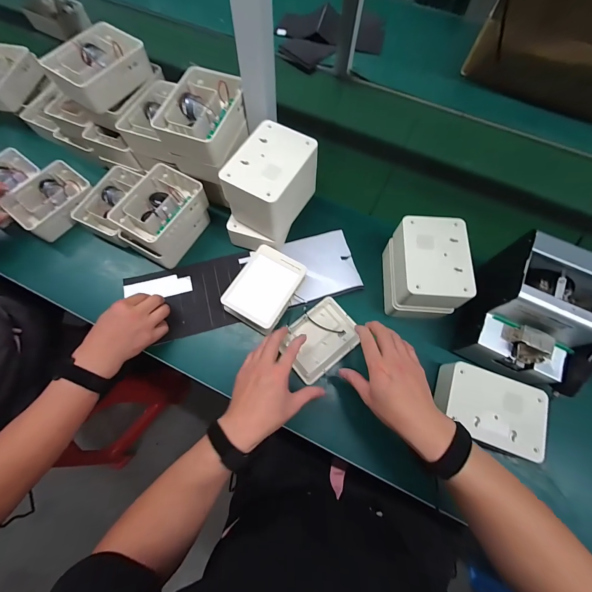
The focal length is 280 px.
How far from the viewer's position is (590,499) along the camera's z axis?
0.84 meters

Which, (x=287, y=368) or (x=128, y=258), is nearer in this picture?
(x=287, y=368)

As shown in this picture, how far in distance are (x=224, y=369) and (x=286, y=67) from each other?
856 millimetres

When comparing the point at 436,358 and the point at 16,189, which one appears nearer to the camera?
the point at 436,358

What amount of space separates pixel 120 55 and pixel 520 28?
0.89m

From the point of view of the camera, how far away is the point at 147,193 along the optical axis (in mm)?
516

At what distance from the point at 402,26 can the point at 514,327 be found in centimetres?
94.2

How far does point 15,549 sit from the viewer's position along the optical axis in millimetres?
926

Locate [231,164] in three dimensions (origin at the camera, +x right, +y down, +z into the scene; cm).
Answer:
(-9.9, -19.9, 42.9)

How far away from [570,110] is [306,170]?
817 millimetres

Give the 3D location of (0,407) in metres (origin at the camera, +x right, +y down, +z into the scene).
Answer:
(-0.524, 0.198, 0.502)

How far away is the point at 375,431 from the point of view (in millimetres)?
468

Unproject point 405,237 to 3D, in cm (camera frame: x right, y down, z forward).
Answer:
(17.6, -9.3, 45.2)

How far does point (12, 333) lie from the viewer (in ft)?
1.79

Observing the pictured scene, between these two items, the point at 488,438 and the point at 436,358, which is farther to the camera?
the point at 436,358

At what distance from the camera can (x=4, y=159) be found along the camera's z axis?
586mm

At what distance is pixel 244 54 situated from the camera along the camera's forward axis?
38.5 cm

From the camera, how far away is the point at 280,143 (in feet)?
1.45

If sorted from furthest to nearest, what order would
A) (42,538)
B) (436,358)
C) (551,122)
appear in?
(42,538) > (551,122) > (436,358)

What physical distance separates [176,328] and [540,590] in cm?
55.5

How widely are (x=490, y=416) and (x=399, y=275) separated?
0.24m

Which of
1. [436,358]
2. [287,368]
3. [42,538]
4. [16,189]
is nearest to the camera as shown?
[287,368]

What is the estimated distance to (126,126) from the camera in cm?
49.4
